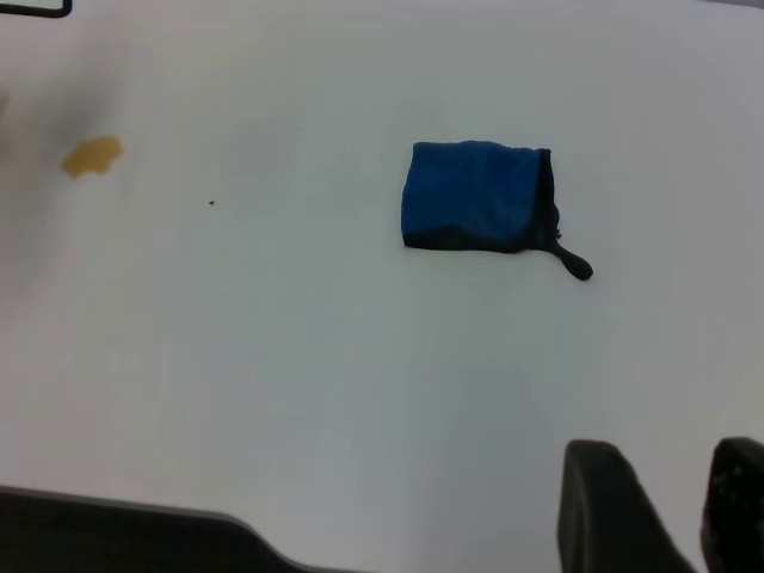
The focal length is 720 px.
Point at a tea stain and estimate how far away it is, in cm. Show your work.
Pixel: (91, 156)
Endpoints: (62, 161), (122, 152)
Apparent size = sqrt((122 - 62)^2 + (161 - 152)^2) = 61 px
Real size ≈ 4.9 cm
Depth = focal length * real size / apparent size = 720 * 4.9 / 61 = 57.8 cm
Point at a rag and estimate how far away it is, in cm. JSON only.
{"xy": [478, 197], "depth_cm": 58.6}
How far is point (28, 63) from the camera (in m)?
0.679
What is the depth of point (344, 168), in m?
0.620
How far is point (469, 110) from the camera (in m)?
0.661
